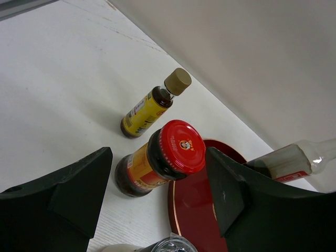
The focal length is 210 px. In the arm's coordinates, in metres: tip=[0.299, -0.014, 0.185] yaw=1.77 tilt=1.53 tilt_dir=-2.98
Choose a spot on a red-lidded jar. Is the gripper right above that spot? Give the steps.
Red-lidded jar: pixel (170, 155)
Spot straight below the gripper: (79, 206)
Offset right in the picture ≈ 0.045 m
Offset up in the picture ≈ 0.030 m
Picture right, in the arm's axes = (cos(yaw), sin(yaw)) = (cos(1.77), sin(1.77)) = (-0.198, 0.980)
Picture up, in the arm's axes = (-sin(yaw), cos(yaw)) = (-0.980, -0.198)
Move = offset right × picture right + offset up × picture up = 0.045 × (-0.198, 0.980) + 0.030 × (-0.980, -0.198) = (-0.038, 0.038) m
Goal = tip + move = (0.299, -0.014) + (-0.038, 0.038) = (0.261, 0.024) m
Distance to move = √((-0.038)² + 0.038²) = 0.054 m
Lined up (within 0.02 m)? 0.054 ≥ 0.02, so no
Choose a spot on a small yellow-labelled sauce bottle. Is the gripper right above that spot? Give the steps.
Small yellow-labelled sauce bottle: pixel (149, 107)
Spot straight below the gripper: (79, 206)
Offset right in the picture ≈ 0.041 m
Offset up in the picture ≈ 0.127 m
Picture right, in the arm's axes = (cos(yaw), sin(yaw)) = (cos(1.77), sin(1.77)) = (-0.198, 0.980)
Picture up, in the arm's axes = (-sin(yaw), cos(yaw)) = (-0.980, -0.198)
Move = offset right × picture right + offset up × picture up = 0.041 × (-0.198, 0.980) + 0.127 × (-0.980, -0.198) = (-0.133, 0.015) m
Goal = tip + move = (0.299, -0.014) + (-0.133, 0.015) = (0.166, 0.001) m
Distance to move = √((-0.133)² + 0.015²) = 0.134 m
Lined up (within 0.02 m)? 0.134 ≥ 0.02, so no
